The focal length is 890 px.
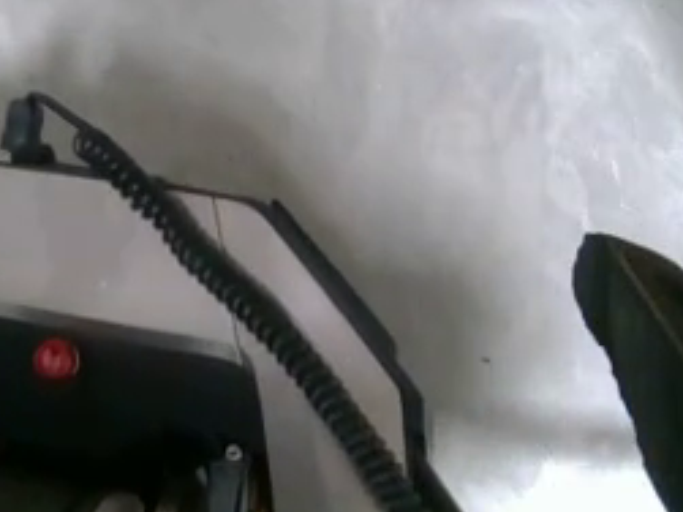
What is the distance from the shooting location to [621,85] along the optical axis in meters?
0.766

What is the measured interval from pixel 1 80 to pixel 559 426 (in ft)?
1.929

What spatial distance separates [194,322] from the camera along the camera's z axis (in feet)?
1.767

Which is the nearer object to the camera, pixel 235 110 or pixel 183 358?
pixel 183 358

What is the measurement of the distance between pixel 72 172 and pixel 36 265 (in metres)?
0.063

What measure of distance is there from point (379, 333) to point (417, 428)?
0.206 feet

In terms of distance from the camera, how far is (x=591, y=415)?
0.777m

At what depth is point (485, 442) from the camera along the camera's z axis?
2.593ft

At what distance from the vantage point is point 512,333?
2.559ft

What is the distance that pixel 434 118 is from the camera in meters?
0.778

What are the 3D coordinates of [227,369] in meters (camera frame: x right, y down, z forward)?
(-0.071, 0.070, 0.543)

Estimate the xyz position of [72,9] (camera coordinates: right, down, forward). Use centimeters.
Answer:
(-25.0, -22.9, 79.9)

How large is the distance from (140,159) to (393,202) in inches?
9.04

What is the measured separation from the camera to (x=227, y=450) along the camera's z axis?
21.61 inches

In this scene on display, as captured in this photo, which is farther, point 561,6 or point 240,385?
point 561,6

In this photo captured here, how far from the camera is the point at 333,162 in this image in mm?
786

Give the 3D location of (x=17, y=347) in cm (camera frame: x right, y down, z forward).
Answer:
(-20.7, 5.8, 54.3)

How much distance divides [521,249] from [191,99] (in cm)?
31.2

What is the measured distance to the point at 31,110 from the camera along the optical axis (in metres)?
0.591

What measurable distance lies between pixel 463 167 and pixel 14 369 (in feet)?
1.351

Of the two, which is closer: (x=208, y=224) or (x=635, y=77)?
(x=208, y=224)
